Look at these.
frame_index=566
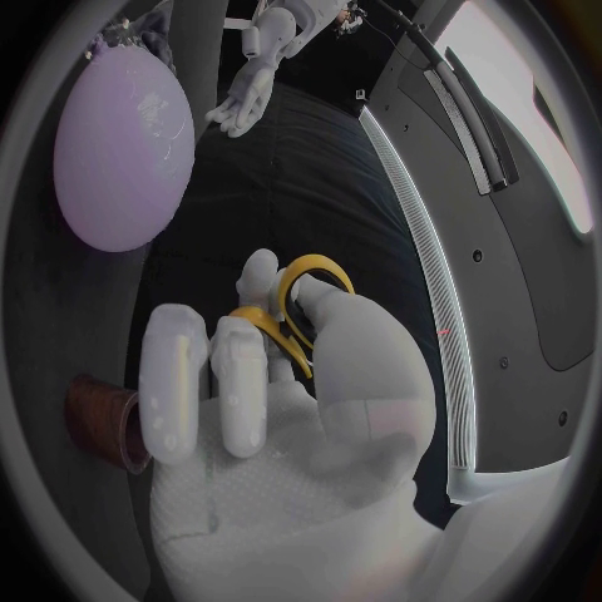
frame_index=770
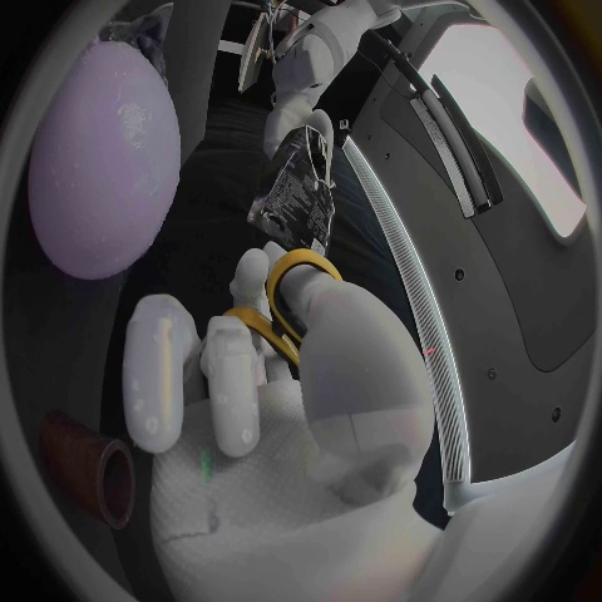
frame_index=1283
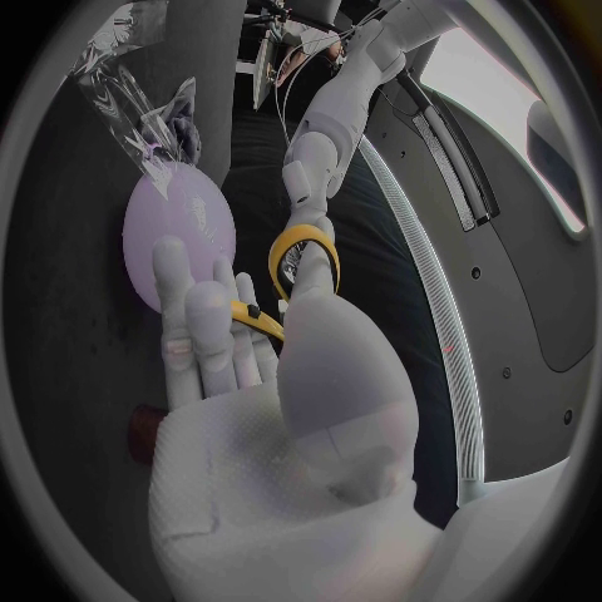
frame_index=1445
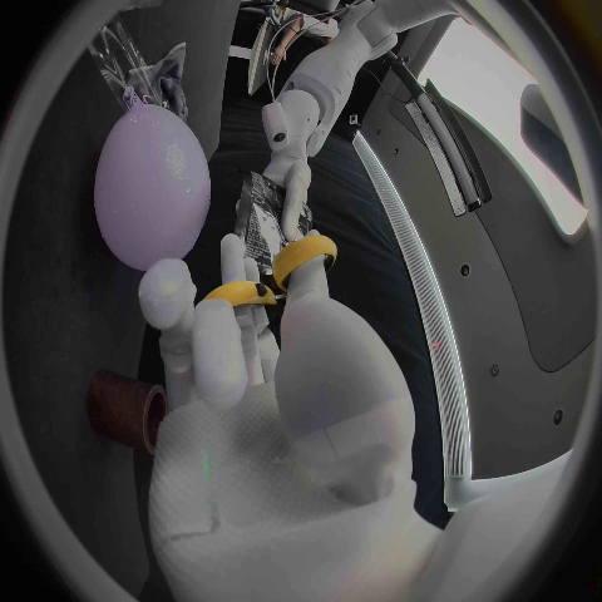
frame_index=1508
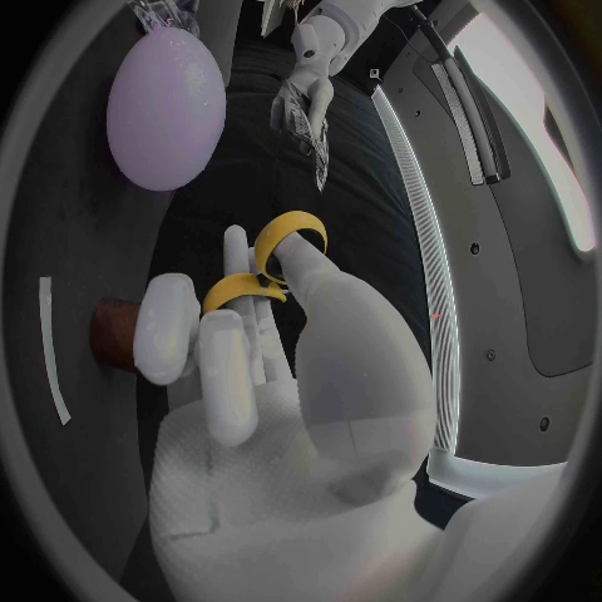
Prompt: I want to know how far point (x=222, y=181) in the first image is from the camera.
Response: 78.1 centimeters

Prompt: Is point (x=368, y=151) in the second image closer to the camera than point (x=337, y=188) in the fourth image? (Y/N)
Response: N

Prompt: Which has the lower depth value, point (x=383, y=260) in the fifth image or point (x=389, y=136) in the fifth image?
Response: point (x=383, y=260) in the fifth image

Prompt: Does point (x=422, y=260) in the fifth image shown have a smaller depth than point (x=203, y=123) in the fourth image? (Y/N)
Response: N

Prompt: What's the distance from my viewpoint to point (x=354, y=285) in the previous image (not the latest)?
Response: 105.5 centimeters

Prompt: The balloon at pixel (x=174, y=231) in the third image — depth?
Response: 13.6 centimeters

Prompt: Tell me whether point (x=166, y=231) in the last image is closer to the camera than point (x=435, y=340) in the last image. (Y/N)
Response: Y

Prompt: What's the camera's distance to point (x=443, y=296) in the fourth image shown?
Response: 104.5 centimeters

